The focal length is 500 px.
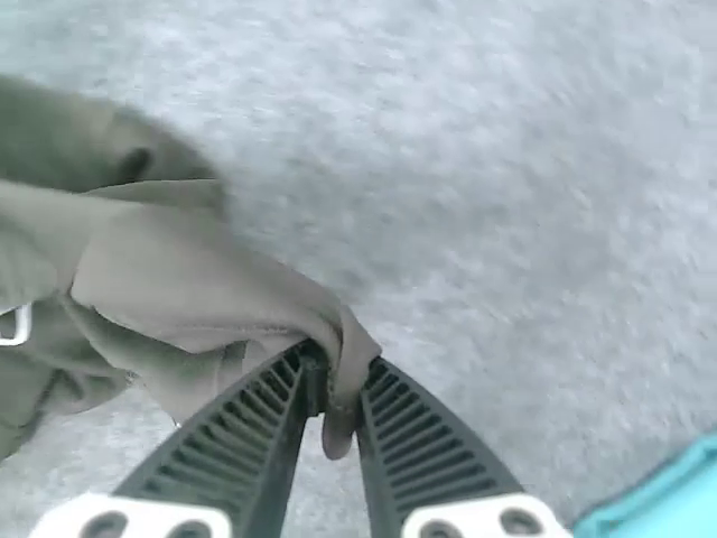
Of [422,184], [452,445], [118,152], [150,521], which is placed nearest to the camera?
[150,521]

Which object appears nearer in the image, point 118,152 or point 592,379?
point 118,152

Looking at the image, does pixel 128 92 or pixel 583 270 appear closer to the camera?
pixel 128 92

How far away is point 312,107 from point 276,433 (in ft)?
0.729

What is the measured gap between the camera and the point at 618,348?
30.4 centimetres

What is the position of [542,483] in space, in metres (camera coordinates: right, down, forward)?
(0.101, 0.126, 0.298)

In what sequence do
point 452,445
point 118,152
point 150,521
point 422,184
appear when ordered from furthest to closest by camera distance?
point 422,184, point 118,152, point 452,445, point 150,521

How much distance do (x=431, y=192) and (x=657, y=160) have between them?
14.1 centimetres

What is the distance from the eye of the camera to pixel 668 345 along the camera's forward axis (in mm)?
308

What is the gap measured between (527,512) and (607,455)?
0.879 feet

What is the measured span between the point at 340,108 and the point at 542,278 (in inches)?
6.03

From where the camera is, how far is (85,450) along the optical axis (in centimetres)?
26.7

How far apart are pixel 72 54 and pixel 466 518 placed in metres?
0.298

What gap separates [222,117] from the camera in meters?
0.276

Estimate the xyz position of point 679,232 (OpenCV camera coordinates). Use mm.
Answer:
(188, -23, 309)

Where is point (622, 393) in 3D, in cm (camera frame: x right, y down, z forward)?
(15.1, 7.4, 30.4)

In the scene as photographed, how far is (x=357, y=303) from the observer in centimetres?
28.5

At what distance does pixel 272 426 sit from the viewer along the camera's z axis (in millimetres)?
100

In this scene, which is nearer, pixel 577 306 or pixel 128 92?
pixel 128 92

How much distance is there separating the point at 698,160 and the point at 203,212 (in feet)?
0.966

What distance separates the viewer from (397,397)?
0.112m

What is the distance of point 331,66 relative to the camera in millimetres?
283

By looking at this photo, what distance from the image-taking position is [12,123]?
0.250 metres
